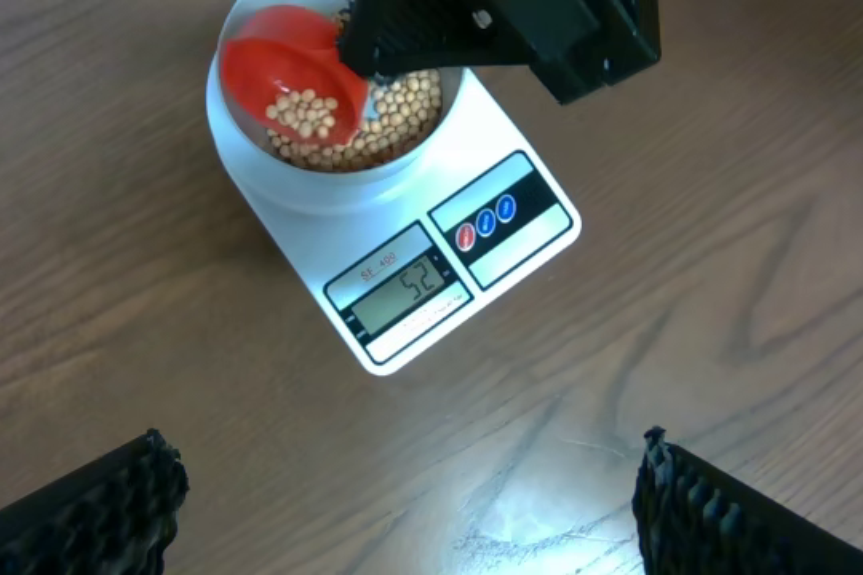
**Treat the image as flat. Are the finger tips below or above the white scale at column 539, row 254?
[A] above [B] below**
B

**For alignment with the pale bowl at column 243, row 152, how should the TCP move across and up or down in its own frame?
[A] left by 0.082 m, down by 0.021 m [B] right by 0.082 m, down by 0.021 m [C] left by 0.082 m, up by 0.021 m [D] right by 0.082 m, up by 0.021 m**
C

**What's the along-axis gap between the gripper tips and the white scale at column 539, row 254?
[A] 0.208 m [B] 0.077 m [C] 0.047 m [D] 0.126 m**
A

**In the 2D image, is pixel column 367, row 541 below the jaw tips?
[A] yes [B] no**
A

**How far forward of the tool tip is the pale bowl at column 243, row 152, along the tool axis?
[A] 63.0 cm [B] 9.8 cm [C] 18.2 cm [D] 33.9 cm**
C

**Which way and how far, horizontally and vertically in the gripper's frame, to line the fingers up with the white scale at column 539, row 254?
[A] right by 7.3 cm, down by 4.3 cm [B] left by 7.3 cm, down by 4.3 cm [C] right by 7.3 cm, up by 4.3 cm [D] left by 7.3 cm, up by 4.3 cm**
A

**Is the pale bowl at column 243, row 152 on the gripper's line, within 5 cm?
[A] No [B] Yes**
A

